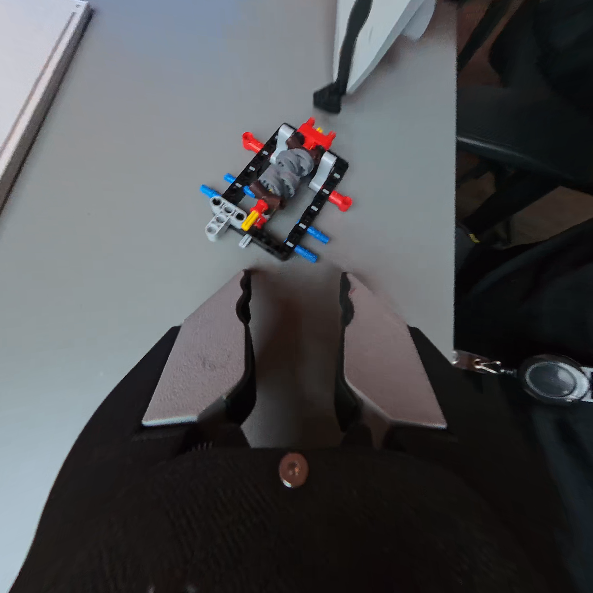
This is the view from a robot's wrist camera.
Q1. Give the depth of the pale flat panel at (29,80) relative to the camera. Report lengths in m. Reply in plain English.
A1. About 0.154 meters.

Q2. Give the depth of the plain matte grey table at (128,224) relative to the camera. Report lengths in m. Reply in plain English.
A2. About 0.149 meters.

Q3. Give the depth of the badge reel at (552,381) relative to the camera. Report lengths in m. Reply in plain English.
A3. About 0.163 meters.

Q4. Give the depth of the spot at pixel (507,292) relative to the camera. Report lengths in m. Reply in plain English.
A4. About 0.224 meters.

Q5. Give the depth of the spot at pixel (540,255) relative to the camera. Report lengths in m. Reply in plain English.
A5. About 0.226 meters.

